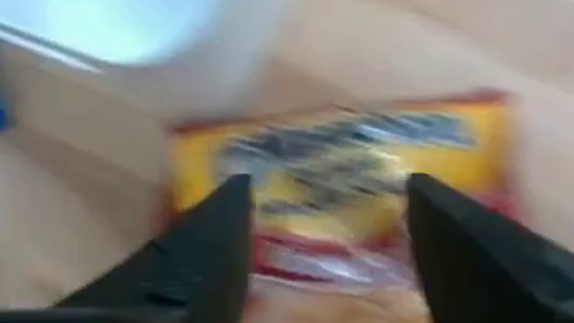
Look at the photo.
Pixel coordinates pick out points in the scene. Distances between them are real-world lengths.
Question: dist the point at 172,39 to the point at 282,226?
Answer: It comes to 77mm.

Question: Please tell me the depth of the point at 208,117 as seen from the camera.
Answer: Approximately 233mm.

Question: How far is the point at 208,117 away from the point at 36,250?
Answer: It comes to 93mm.

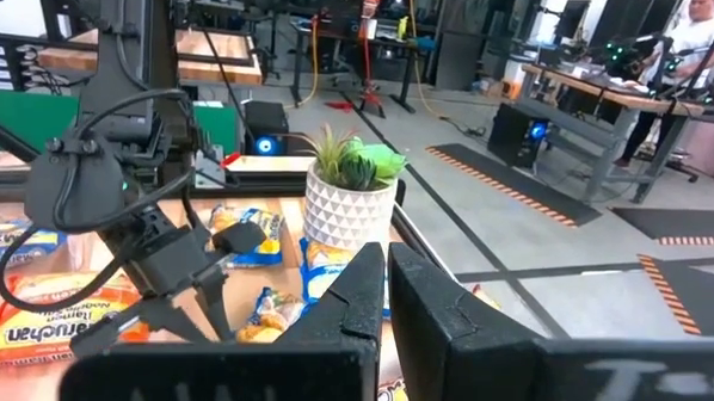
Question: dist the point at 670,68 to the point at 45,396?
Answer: It comes to 3860mm.

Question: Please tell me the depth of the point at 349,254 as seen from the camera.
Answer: Approximately 531mm.

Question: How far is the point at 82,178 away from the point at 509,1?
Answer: It comes to 5954mm.

